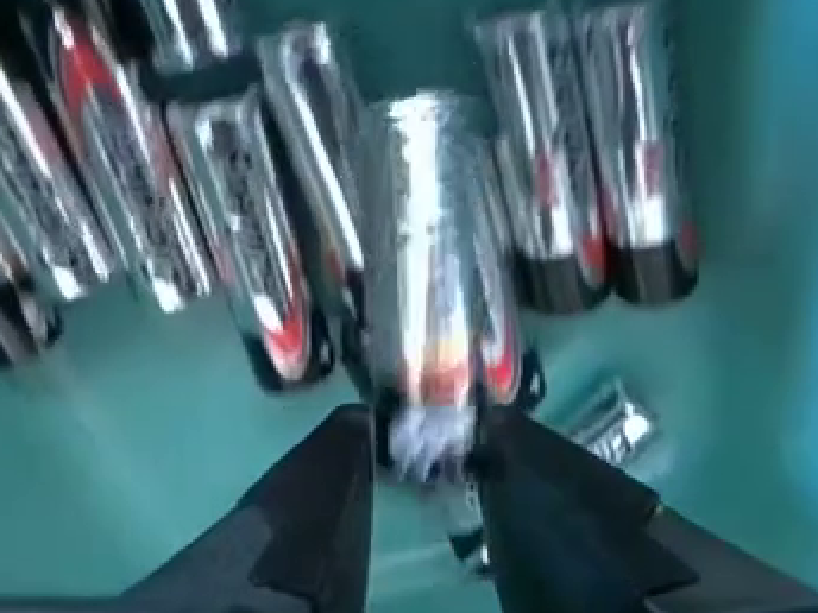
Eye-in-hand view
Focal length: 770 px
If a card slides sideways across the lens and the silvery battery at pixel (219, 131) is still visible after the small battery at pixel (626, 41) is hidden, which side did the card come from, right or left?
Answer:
right
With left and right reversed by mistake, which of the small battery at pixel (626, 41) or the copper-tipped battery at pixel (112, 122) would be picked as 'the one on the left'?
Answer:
the small battery
